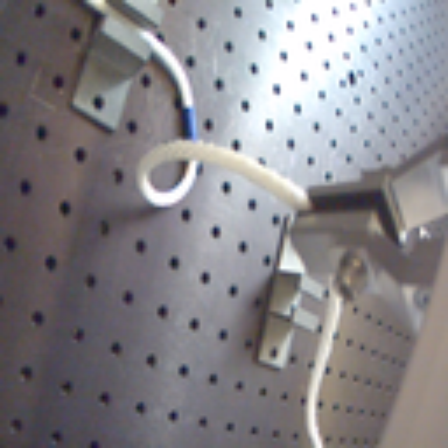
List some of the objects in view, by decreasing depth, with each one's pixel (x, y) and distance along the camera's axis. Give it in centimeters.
gray metal bracket: [285, 316], 25.9 cm
gray metal bracket: [117, 50], 18.8 cm

